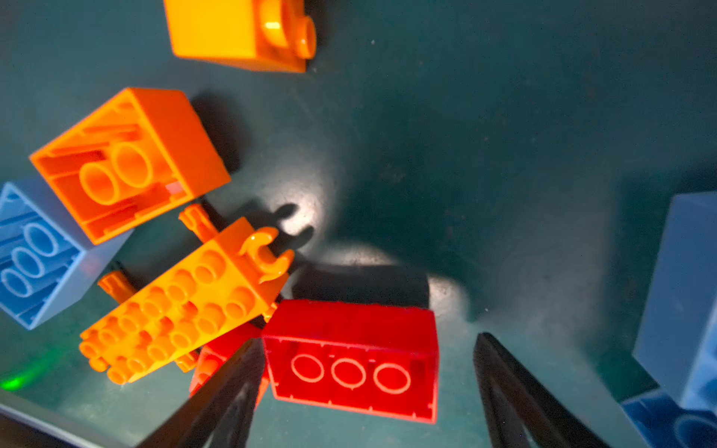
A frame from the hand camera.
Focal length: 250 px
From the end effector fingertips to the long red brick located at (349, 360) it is 0.6 cm.
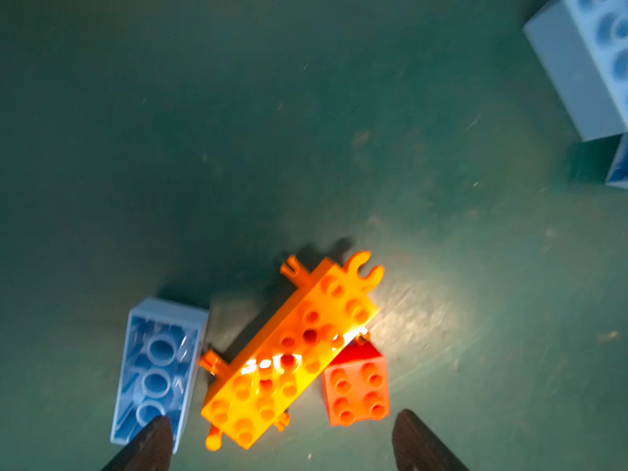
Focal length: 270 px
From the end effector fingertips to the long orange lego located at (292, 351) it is 4.1 cm.
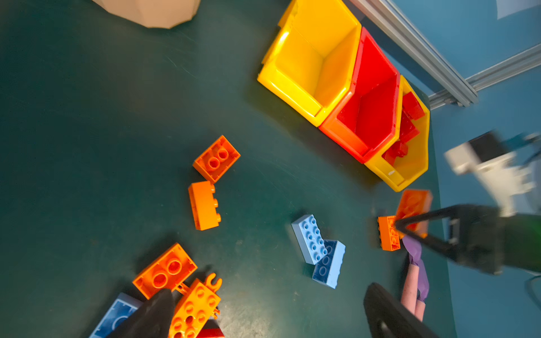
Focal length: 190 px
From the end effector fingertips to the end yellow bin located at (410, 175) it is 41.9 cm.
